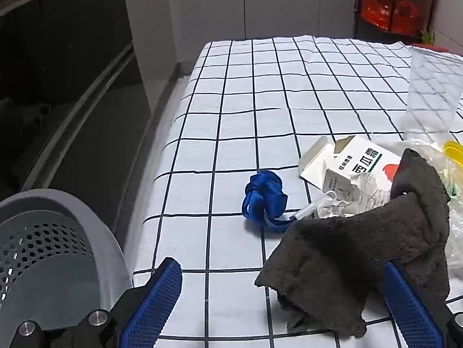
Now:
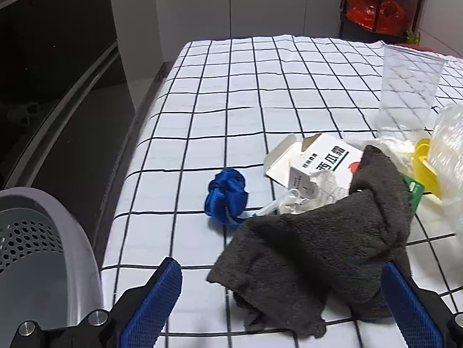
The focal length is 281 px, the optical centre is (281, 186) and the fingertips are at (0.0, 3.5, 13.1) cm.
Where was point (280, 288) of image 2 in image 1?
[325, 289]
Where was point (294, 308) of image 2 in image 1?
[338, 309]
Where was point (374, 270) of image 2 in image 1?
[417, 270]
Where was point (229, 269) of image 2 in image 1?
[279, 271]
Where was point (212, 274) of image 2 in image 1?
[261, 277]
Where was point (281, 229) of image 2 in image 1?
[331, 232]
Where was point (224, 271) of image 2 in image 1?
[274, 274]
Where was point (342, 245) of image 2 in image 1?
[389, 246]
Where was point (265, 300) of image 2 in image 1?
[311, 302]
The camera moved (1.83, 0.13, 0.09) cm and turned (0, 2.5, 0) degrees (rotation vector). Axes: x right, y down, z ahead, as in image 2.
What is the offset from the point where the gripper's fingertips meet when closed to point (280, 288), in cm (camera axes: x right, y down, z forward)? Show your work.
In image 1: (325, 289)
Lens distortion: small
With the camera's turn undone = (325, 289) rotated by (0, -2.5, 0) degrees = (313, 288)
Shift in x = 313 - 280 = 33 px
Pixels from centre = 313 - 281 = 32 px
Depth = (focal length * move right - pixels from centre * move ahead) / shift = (281 * 1.83 - 32 * 0.09) / 33 = (514.23 - 2.88) / 33 = 511.35 / 33 = 15.5 cm
Right of the camera: about -0.1 cm
Down from the camera: about 5.9 cm
From the fingertips = (right, down, depth) - fingertips = (-0.1, 5.9, 15.5) - (0.0, 3.5, 13.1) = (-0.1, 2.4, 2.4) cm
Between the fingers? no
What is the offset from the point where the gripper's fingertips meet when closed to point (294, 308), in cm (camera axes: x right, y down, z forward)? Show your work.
In image 1: (338, 309)
Lens distortion: too large to triangulate
Depth: about 14.9 cm
Right of the camera: about 0.7 cm
Down from the camera: about 7.0 cm
From the fingertips = (right, down, depth) - fingertips = (0.7, 7.0, 14.9) - (0.0, 3.5, 13.1) = (0.7, 3.5, 1.8) cm
Between the fingers? no
